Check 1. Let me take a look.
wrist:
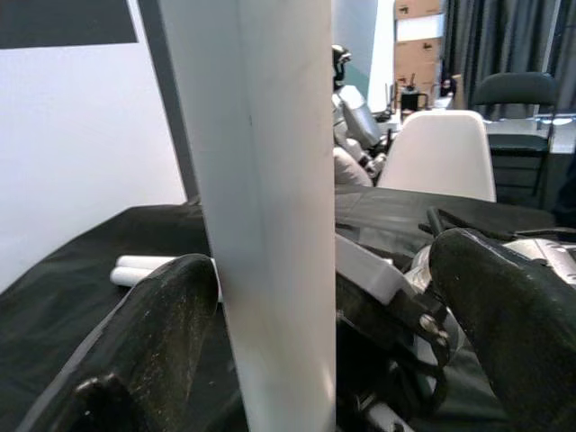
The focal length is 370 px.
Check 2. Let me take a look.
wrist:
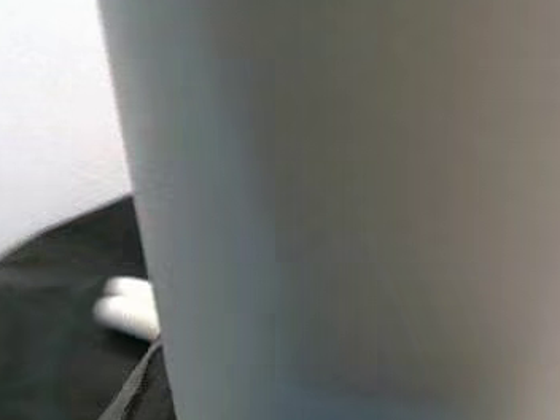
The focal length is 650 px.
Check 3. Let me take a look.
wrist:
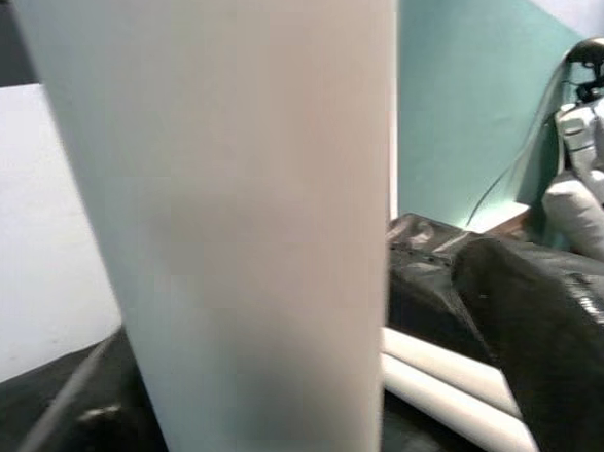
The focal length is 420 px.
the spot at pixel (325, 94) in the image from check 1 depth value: 7 cm
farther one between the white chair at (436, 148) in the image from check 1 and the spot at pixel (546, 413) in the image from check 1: the white chair at (436, 148) in the image from check 1
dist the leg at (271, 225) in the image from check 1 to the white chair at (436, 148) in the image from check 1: 88 cm
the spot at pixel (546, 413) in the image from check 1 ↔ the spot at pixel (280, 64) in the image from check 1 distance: 8 cm
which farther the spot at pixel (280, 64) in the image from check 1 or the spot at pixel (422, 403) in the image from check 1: the spot at pixel (422, 403) in the image from check 1
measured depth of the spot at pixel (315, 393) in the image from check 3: 6 cm
